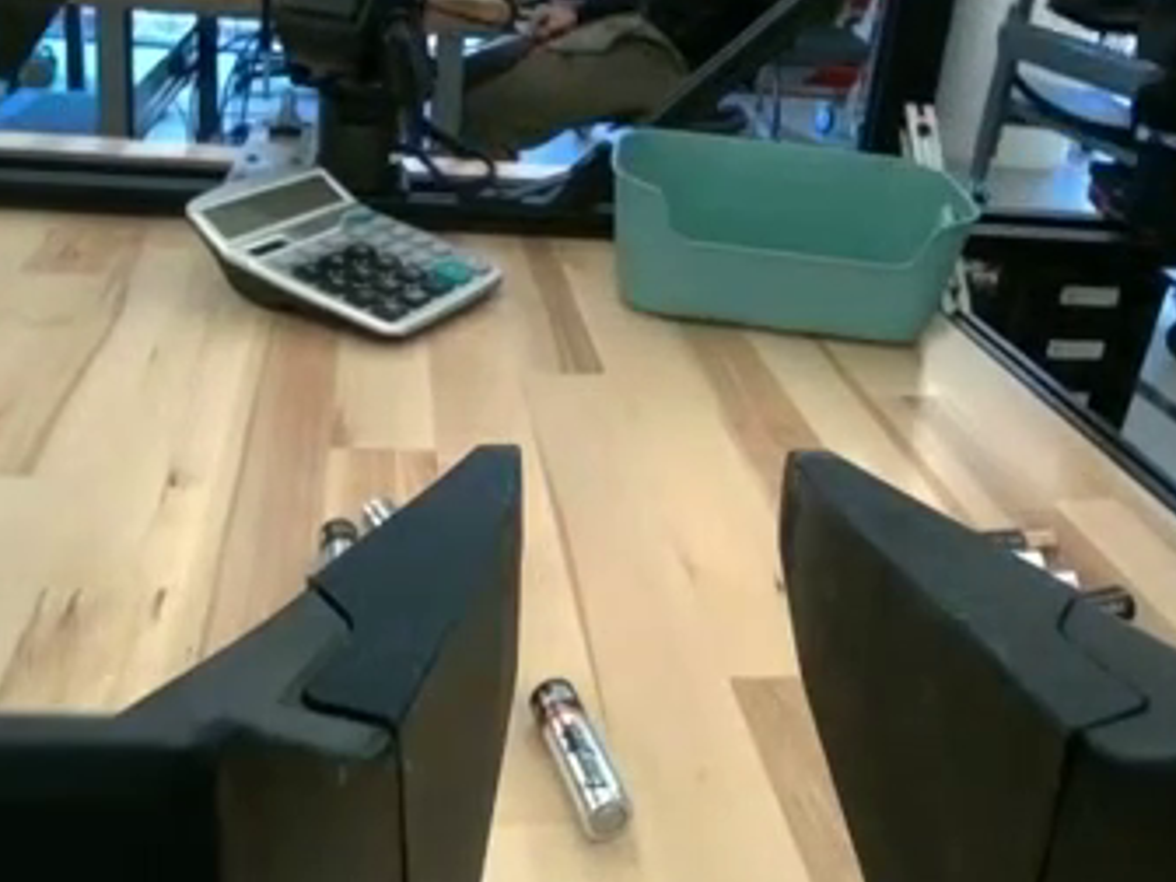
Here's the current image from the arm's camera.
I'm about to grab the teal plastic bin at [754, 264]. How wide is it? I need it in cm. Answer: 18.7 centimetres
Compare the teal plastic bin at [754, 264] with the battery at [561, 719]: which one is closer to the camera? Answer: The battery
From the teal plastic bin at [754, 264], how far is the battery at [561, 719]? I need it in cm. Answer: 34.1 centimetres
